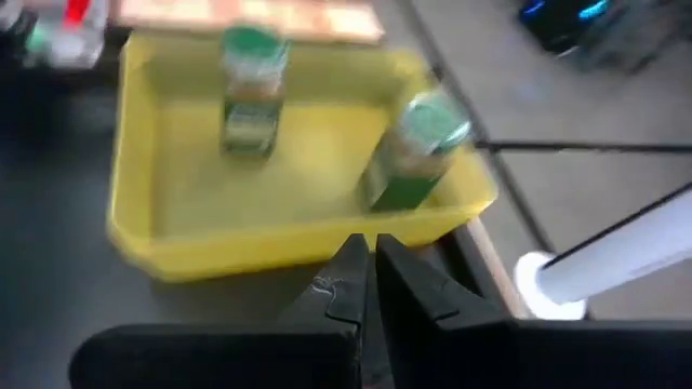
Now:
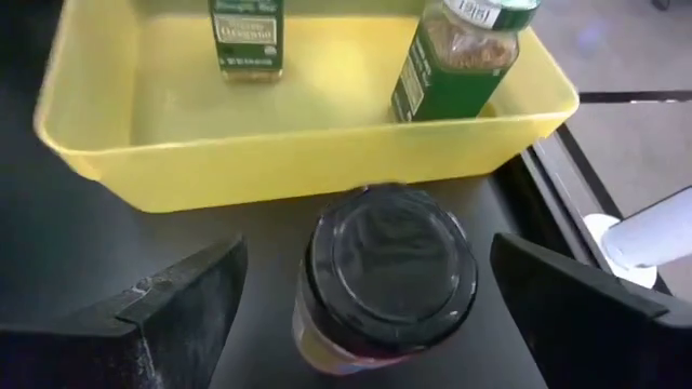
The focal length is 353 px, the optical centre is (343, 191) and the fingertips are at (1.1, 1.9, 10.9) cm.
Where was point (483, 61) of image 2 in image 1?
[425, 171]
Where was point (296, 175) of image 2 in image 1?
[287, 254]
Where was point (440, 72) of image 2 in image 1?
[395, 177]
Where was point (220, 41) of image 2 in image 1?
[228, 136]
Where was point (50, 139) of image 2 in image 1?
[121, 228]
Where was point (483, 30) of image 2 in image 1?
[425, 155]
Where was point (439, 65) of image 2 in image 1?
[394, 171]
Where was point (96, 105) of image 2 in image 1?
[135, 194]
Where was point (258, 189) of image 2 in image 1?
[256, 264]
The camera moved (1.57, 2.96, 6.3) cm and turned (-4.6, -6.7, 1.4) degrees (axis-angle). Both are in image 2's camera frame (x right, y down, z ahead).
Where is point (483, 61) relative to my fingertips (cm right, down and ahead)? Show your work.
Same point in image 1: (425, 171)
Lens distortion: small
Corrected for the turn = (425, 171) rotated by (4.6, 6.7, -1.4) degrees = (470, 139)
Shift in y = 139 − 61 = 78 px
Pixels from centre = 139 − 191 = -52 px
Depth = (focal length × move down − pixels from centre × move ahead) / shift = (353 × 2.96 − (-52) × 6.3) / 78 = (1044.88 − (-327.6)) / 78 = 1372.48 / 78 = 17.6 cm
Right of the camera ≈ 7.1 cm
Down from the camera ≈ -6.6 cm
Offset = (right, down, depth) − fingertips = (7.1, -6.6, 17.6) − (1.1, 1.9, 10.9) = (6.0, -8.5, 6.7) cm
Is that point where the fingertips would close? no
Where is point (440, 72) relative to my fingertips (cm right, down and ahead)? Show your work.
Same point in image 1: (395, 177)
Lens distortion: small
Corrected for the turn = (395, 177) rotated by (4.6, 6.7, -1.4) degrees = (438, 146)
Shift in y = 146 − 72 = 74 px
Pixels from centre = 146 − 191 = -45 px
Depth = (focal length × move down − pixels from centre × move ahead) / shift = (353 × 2.96 − (-45) × 6.3) / 74 = (1044.88 − (-283.5)) / 74 = 1328.38 / 74 = 18.0 cm
Right of the camera = (x − centre x) × depth / focal length = (440 − 343) × 18.0 / 353 = 4.9 cm
Down from the camera = (y − centre y) × depth / focal length = (72 − 191) × 18.0 / 353 = -6.1 cm
Offset = (right, down, depth) − fingertips = (4.9, -6.1, 18.0) − (1.1, 1.9, 10.9) = (3.8, -8.0, 7.1) cm
Is that point where the fingertips would close? no
